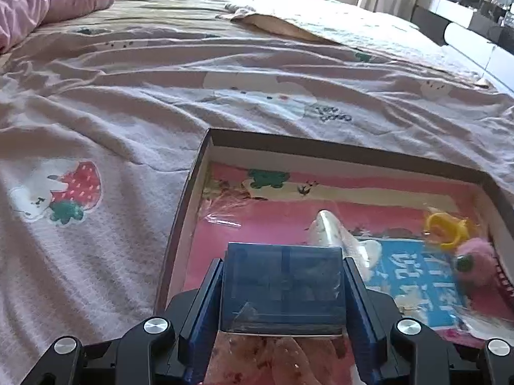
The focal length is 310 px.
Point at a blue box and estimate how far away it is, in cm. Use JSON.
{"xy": [276, 289], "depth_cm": 9.6}
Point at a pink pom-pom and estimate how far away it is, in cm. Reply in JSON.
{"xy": [474, 264], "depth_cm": 20.3}
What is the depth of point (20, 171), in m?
0.218
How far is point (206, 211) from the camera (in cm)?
23.3
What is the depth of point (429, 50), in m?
0.920
